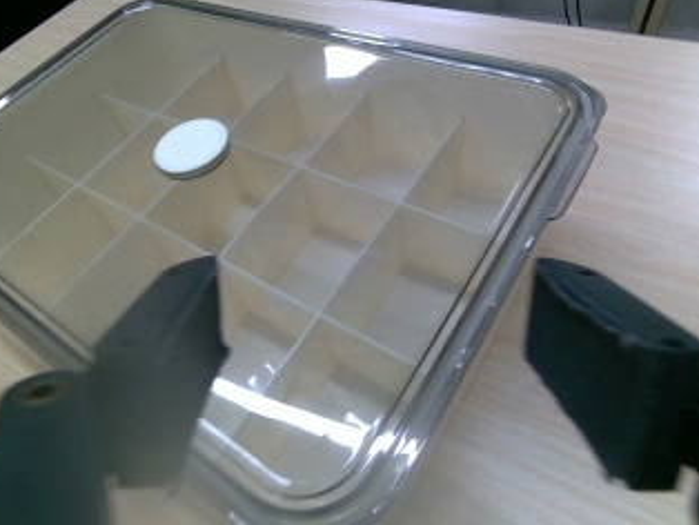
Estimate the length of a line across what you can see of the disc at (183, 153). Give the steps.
Physical span ≈ 3.5 cm
Opposite edges: (156, 167), (228, 131)
Span in the image = sqrt((228 - 156)^2 + (167 - 131)^2) = 80 px
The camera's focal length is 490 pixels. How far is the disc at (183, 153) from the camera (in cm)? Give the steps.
Distance = focal length * physical span / span in the image = 490 * 3.5 / 80 = 21.4 cm
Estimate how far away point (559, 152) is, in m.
0.176
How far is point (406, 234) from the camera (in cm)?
22.6
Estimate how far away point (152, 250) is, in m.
0.251
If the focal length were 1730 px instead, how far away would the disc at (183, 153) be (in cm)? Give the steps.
Distance = focal length * physical span / span in the image = 1730 * 3.5 / 80 = 75.7 cm
